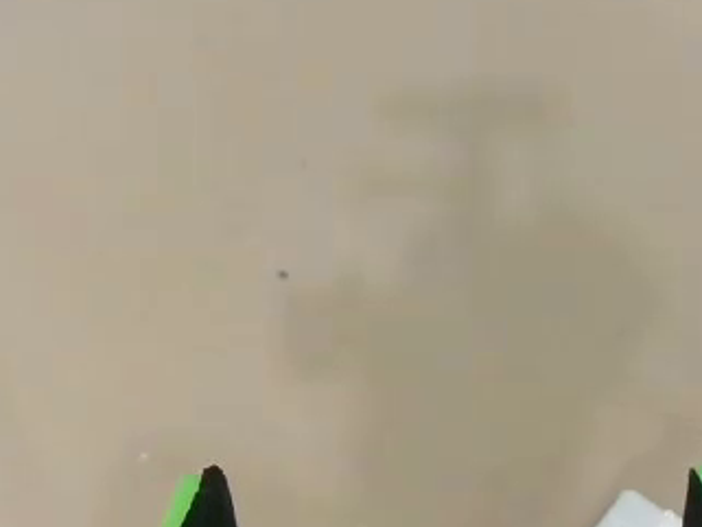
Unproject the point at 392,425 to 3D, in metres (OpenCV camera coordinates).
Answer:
(0.018, 0.075, 0.365)

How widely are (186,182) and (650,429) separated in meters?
0.248

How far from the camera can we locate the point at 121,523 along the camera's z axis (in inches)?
14.88

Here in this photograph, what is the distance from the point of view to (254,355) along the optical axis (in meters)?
0.367

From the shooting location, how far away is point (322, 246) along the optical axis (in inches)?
14.26

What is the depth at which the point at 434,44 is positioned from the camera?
353 millimetres

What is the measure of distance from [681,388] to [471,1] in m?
0.209

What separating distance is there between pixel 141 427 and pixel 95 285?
0.071m

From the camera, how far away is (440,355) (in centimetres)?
36.1

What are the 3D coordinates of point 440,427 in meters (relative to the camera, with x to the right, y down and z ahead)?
(0.041, 0.076, 0.364)

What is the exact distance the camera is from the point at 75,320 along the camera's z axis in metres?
0.373

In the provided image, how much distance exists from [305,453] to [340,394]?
0.034m

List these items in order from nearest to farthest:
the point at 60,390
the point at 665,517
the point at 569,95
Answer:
the point at 665,517 → the point at 569,95 → the point at 60,390

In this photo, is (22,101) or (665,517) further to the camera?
(22,101)

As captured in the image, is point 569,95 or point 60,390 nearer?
point 569,95

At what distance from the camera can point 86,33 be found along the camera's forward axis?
0.364 m

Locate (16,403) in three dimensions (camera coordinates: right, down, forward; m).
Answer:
(-0.172, 0.070, 0.378)

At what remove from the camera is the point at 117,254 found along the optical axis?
1.212 ft

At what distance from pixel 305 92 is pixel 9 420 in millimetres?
221

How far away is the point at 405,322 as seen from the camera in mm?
362

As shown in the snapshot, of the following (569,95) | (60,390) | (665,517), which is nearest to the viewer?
(665,517)

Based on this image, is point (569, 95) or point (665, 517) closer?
point (665, 517)

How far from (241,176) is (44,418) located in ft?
0.517
